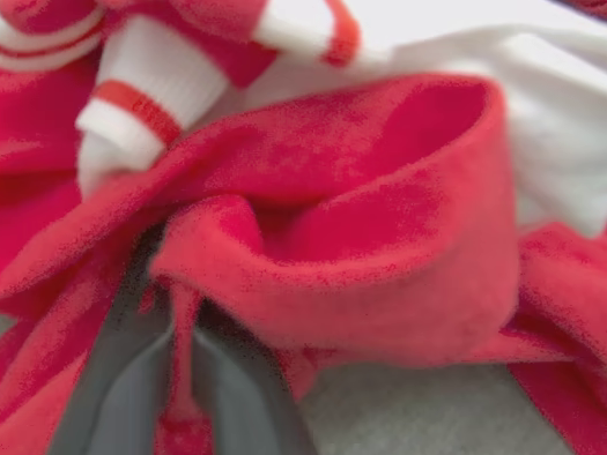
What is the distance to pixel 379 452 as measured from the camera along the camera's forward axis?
5.55 inches

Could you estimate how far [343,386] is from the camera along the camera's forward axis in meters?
0.15

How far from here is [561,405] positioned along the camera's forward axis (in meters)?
0.16

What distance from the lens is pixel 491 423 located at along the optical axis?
0.16 meters

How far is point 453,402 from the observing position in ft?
0.51

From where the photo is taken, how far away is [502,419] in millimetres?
158

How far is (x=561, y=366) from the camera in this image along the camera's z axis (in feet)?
0.55
